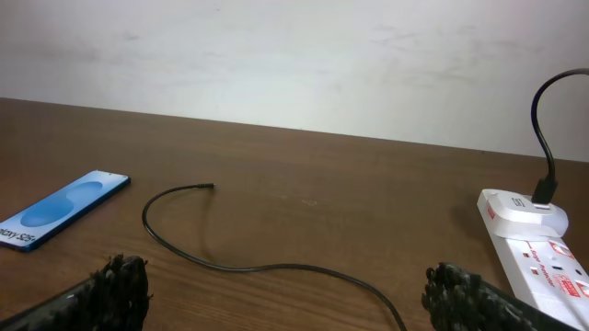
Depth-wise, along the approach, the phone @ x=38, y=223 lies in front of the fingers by 22.2 centimeters.
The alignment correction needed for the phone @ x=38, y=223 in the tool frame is 30.9 centimeters to the left and 14.3 centimeters down.
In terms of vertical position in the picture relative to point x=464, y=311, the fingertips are further up.
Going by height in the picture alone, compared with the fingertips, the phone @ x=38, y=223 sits higher.
